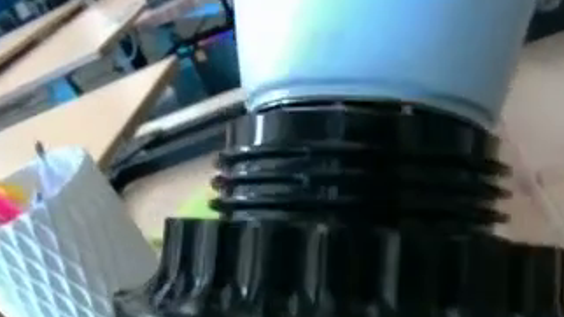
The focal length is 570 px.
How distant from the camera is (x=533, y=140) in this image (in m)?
0.41

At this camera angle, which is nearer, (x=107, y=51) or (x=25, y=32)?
(x=107, y=51)

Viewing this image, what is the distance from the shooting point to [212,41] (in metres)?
2.42

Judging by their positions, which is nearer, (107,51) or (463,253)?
(463,253)

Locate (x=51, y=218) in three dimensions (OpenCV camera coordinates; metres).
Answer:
(-0.150, 0.039, 0.361)

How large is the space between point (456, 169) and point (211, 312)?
36mm

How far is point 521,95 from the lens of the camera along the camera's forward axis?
47.8cm

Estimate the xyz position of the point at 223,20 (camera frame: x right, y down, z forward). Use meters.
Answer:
(-0.236, -0.545, 2.310)

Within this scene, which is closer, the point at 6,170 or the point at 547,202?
the point at 547,202

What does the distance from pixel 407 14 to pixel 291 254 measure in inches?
1.29

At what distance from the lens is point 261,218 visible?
7.2 cm

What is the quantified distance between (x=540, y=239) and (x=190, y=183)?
1.198 feet

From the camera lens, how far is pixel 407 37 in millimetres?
73

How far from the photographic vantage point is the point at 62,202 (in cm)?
36.7

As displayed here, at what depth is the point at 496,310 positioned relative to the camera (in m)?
0.07

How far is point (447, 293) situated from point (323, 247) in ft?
0.05

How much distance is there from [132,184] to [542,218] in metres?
0.46

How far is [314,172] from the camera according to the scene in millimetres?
72

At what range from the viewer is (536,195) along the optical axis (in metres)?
0.36

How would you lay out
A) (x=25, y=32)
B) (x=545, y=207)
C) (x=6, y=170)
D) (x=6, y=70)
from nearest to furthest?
(x=545, y=207)
(x=6, y=170)
(x=6, y=70)
(x=25, y=32)

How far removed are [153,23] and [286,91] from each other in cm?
227.9

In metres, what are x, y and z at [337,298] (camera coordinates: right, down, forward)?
(0.006, 0.016, 0.066)

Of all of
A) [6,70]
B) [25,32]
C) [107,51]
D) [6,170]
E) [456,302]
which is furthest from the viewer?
[25,32]
